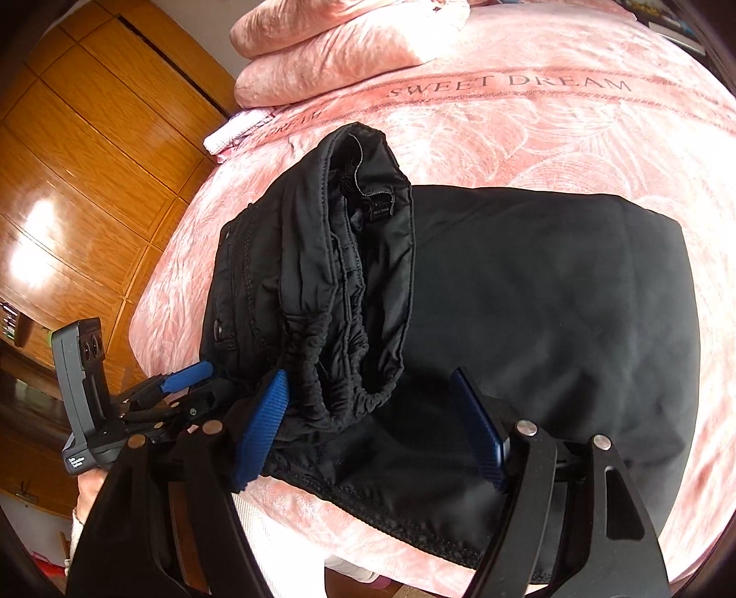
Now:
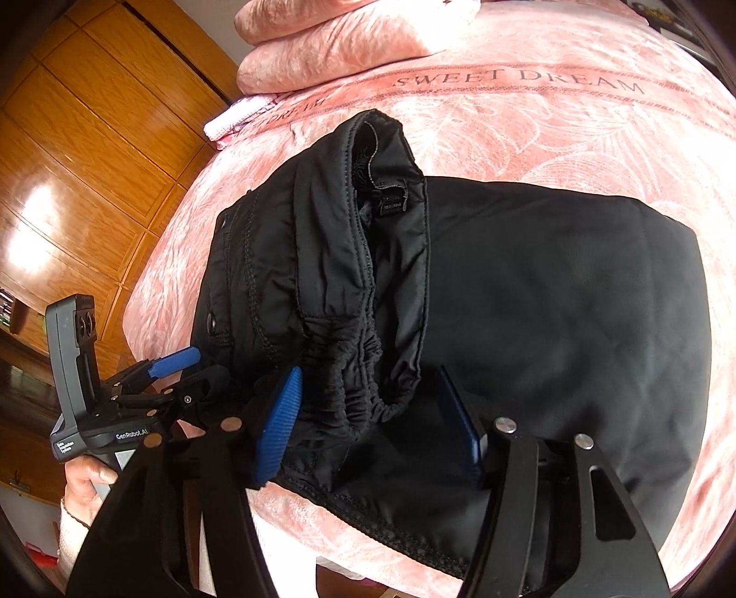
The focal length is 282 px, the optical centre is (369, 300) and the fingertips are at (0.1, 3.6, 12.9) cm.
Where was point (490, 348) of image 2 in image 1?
[479, 341]
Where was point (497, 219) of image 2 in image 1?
[482, 224]
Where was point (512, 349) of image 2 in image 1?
[500, 341]
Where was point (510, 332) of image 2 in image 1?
[497, 326]
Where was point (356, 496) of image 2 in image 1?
[360, 486]
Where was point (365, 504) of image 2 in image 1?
[368, 494]
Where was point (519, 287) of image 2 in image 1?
[504, 284]
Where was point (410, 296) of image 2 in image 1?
[396, 292]
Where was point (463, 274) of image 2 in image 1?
[453, 275]
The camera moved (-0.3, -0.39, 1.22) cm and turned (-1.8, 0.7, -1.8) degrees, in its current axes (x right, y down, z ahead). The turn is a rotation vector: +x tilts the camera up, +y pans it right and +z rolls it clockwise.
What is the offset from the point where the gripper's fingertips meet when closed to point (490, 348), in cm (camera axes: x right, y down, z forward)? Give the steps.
Match in image 1: (479, 341)
Lens distortion: too large to triangulate
Depth by eye ≈ 11.5 cm
Right of the camera ≈ 5.3 cm
Down from the camera ≈ 2.1 cm
From the fingertips = (right, down, depth) - fingertips = (5.3, 2.1, 11.5) - (0.1, 3.6, 12.9) = (5.2, -1.5, -1.4) cm
Between the fingers? no
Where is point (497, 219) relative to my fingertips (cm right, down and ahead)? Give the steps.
Match in image 1: (482, 224)
Lens distortion: too large to triangulate
Depth by eye ≈ 12.2 cm
Right of the camera ≈ 6.1 cm
Down from the camera ≈ -3.9 cm
From the fingertips = (right, down, depth) - fingertips = (6.1, -3.9, 12.2) - (0.1, 3.6, 12.9) = (6.0, -7.5, -0.7) cm
Between the fingers? no
